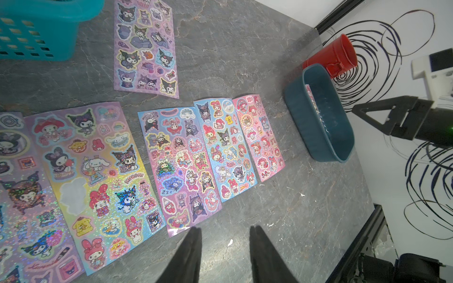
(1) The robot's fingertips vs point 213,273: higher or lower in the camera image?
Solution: higher
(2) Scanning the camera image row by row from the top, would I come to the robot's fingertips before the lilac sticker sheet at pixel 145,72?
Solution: nope
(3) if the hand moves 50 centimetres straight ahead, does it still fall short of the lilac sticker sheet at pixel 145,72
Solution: nope
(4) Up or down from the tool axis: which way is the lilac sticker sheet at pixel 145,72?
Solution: up
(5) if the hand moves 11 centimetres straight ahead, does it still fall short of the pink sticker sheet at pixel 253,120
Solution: yep
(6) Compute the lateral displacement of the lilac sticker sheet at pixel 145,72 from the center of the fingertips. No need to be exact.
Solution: left by 0.12 metres
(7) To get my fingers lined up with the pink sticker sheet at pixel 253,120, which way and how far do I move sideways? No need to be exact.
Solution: right by 0.06 metres
